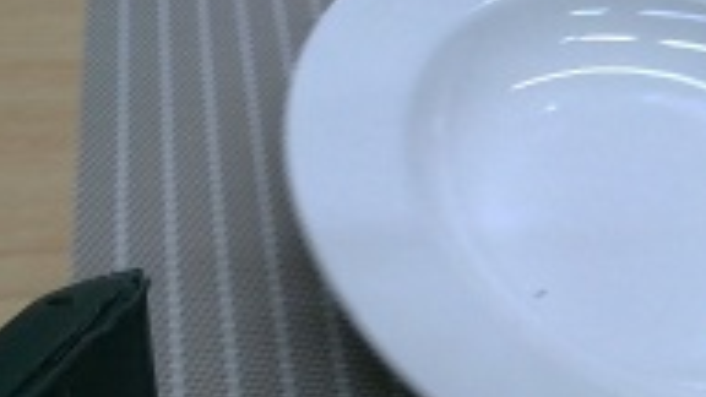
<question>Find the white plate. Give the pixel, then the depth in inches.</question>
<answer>(671, 192), 9 in</answer>
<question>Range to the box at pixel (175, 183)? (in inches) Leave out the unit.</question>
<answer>Not found</answer>
